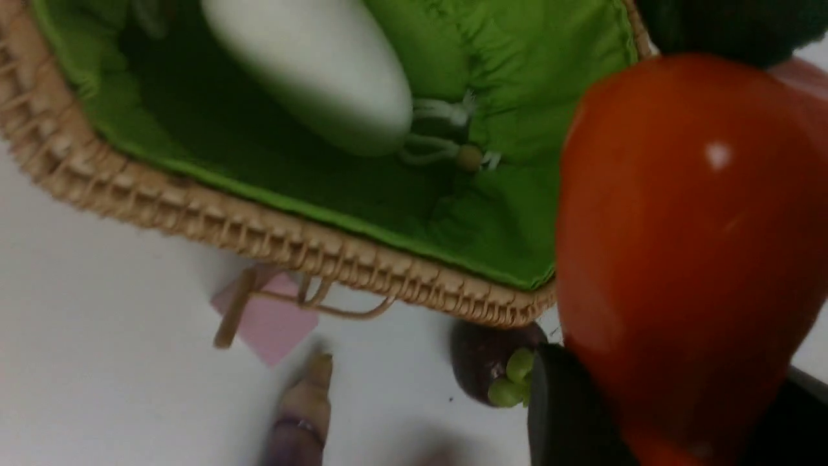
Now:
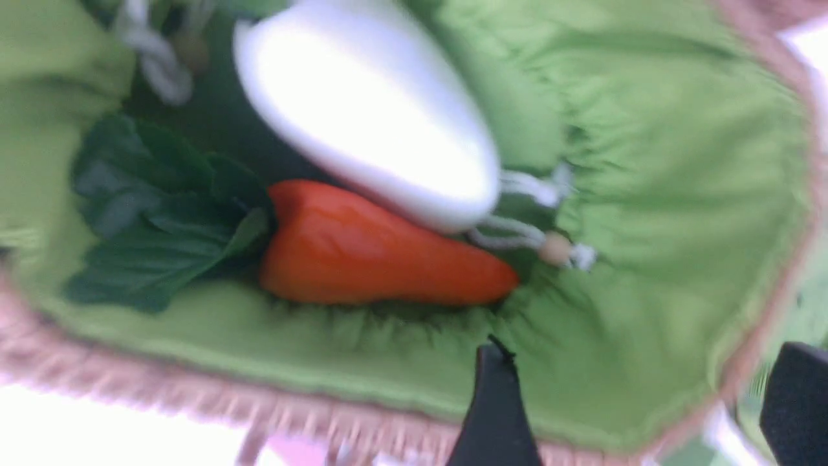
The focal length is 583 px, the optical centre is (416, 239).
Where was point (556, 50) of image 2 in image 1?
out of view
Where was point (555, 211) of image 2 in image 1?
[467, 128]
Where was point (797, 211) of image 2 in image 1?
hidden
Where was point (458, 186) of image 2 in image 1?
[382, 94]
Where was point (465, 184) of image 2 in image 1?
[388, 93]
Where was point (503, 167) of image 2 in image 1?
[416, 94]
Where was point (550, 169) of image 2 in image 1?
[460, 97]
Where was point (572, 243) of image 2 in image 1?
[482, 152]
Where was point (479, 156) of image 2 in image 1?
[396, 71]
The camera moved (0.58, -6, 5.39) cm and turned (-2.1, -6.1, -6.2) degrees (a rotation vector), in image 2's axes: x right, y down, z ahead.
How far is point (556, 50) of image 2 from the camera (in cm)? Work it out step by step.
In image 1: out of view, so can't triangulate
Depth ≈ 24.2 cm
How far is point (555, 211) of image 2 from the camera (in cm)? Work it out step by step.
In image 1: (467, 128)
Lens distortion: small
Without the rotation = (467, 128) rotated by (2.1, 6.1, 6.2) degrees = (544, 113)
Disparity in y = 113 - 211 = -98 px
Pixels from centre = 113 - 239 = -126 px
Depth = (focal length × move down - pixels from centre × move ahead) / disparity = (583 × (-6) - (-126) × 5.39) / (-98) = (-3498 - (-679.14)) / (-98) = -2818.86 / (-98) = 28.8 cm
